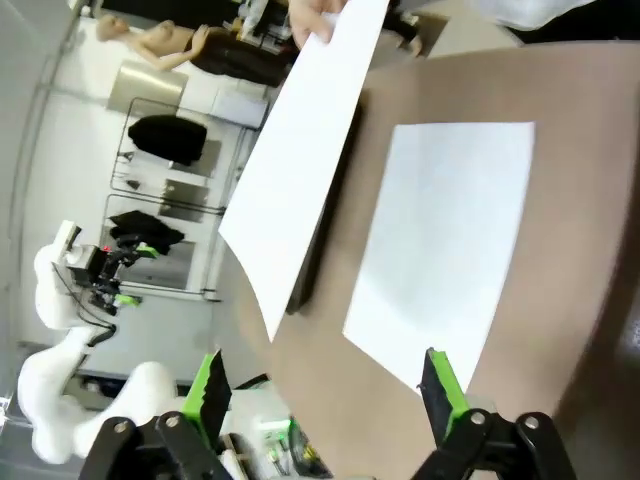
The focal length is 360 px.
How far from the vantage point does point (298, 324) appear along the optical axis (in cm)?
61.8

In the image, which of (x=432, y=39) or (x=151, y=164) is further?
(x=151, y=164)

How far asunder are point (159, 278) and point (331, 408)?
14.218ft

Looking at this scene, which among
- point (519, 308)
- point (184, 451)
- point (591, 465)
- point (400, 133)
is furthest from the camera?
point (400, 133)

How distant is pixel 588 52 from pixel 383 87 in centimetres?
32.1

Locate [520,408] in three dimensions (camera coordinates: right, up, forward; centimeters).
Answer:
(16.9, -13.6, 25.5)

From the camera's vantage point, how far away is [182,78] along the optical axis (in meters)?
3.60

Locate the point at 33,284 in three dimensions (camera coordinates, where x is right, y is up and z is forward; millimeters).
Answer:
(-3515, -429, 3389)

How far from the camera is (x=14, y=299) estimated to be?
10.402 feet

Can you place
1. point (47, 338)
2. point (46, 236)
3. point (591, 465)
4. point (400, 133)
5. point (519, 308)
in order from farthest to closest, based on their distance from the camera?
1. point (47, 338)
2. point (46, 236)
3. point (400, 133)
4. point (519, 308)
5. point (591, 465)

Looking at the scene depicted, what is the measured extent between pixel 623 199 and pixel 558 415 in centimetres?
17.1

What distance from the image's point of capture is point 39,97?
2.76 meters

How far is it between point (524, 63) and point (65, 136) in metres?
4.34

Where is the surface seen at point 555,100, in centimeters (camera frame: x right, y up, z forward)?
(21.5, 13.7, 26.4)

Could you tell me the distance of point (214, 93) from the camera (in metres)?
3.79

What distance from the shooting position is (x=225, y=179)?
13.731 ft

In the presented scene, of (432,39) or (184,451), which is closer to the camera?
(184,451)

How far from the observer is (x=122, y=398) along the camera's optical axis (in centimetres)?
71.6

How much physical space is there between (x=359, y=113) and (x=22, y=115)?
3853 mm

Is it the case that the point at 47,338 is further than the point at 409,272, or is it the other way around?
the point at 47,338

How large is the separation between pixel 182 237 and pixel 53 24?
2926 millimetres

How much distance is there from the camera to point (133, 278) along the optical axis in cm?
412.3

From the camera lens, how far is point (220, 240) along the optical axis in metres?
4.38
